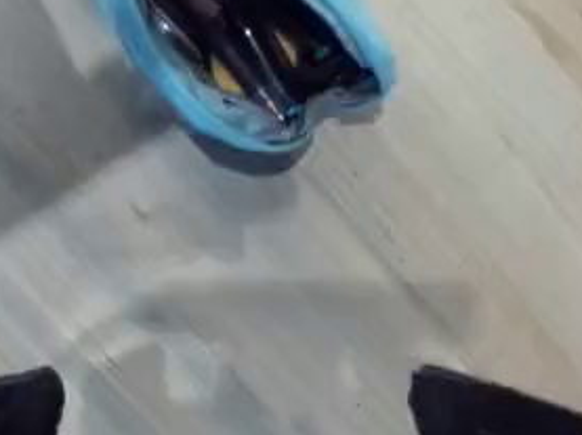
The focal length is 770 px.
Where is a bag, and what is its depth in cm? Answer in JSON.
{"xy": [234, 53], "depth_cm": 34.6}
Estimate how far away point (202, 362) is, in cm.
40.4
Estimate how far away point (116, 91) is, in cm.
38.7
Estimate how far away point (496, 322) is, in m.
0.41
